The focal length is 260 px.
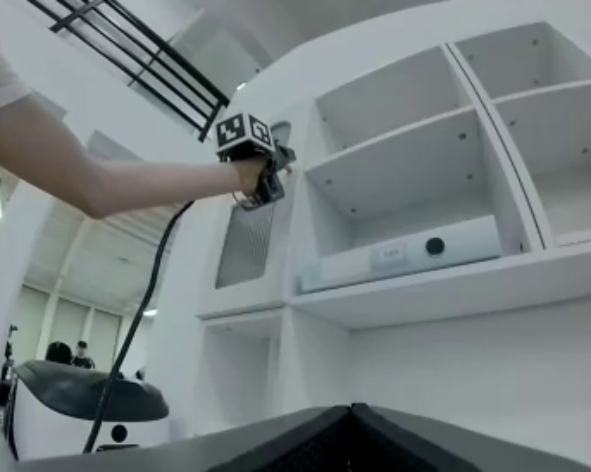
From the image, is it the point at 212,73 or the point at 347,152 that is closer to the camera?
the point at 347,152

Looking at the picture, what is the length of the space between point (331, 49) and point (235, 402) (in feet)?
6.695

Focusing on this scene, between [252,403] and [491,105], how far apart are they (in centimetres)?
86.5

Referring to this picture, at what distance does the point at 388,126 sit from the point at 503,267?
67.5 centimetres

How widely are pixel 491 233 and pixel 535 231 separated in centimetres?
5.8

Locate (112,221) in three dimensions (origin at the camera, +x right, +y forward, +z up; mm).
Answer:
(-1943, 2630, 200)

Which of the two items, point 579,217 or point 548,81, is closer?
point 579,217

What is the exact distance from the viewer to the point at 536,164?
1.436 feet

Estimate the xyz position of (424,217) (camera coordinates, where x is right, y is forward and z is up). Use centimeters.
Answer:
(32.0, 60.3, 5.3)

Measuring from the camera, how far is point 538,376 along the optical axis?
291 mm

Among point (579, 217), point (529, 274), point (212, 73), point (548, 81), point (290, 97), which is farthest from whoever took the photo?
point (212, 73)

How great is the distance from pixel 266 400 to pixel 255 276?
1.277ft

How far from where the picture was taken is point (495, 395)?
0.326 meters

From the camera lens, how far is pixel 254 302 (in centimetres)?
49.5

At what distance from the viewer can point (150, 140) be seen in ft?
5.726

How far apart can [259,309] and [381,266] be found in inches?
10.04

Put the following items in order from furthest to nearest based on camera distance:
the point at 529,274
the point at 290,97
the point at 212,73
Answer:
the point at 212,73 > the point at 290,97 > the point at 529,274

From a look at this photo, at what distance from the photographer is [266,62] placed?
11.418 ft

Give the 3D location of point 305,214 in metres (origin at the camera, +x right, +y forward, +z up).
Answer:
(0.022, 0.568, 0.047)

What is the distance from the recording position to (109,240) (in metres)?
2.985

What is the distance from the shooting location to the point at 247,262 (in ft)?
1.874

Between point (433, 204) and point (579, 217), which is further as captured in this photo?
point (433, 204)

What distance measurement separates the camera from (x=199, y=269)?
1269 mm
